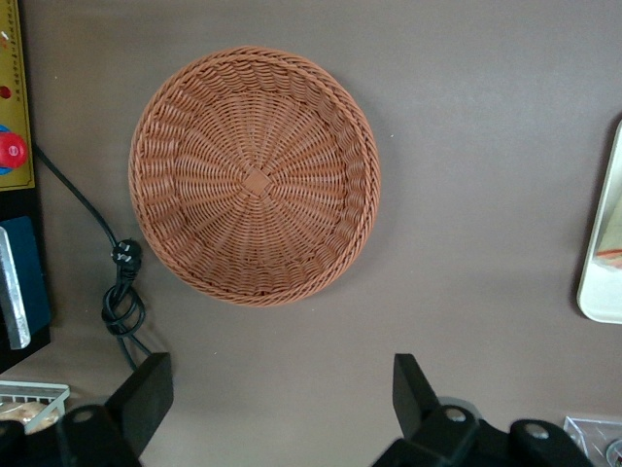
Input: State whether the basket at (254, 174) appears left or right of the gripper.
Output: left
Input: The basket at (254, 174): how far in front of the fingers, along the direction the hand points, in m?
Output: 0.318 meters
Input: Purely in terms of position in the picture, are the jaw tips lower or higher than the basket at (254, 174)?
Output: lower
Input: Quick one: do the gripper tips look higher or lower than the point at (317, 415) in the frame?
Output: higher
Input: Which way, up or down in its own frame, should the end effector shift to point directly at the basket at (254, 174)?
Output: up
